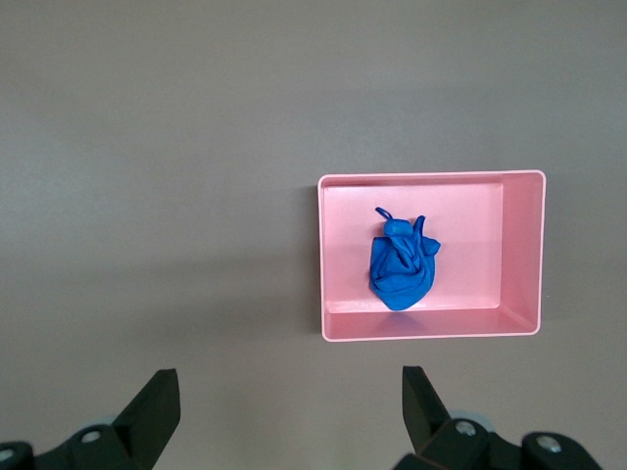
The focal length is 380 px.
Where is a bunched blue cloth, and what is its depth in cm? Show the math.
Position in the image: (402, 275)
Edge pixels: (399, 310), (408, 221)
Span in pixels = √((408 − 399)² + (310 − 221)²) = 89 px
Physical span ≈ 15.1 cm
Distance from the camera = focal length × physical span / span in pixels = 380 × 15.1 / 89 = 64.5 cm
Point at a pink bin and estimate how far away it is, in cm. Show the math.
Position in the image: (432, 176)
Edge pixels: (320, 258), (542, 252)
Span in pixels = √((542 − 320)² + (258 − 252)²) = 222 px
Physical span ≈ 33.2 cm
Distance from the camera = focal length × physical span / span in pixels = 380 × 33.2 / 222 = 56.8 cm
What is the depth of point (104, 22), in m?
0.593
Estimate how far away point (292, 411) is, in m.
0.669
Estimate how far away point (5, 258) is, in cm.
63.4
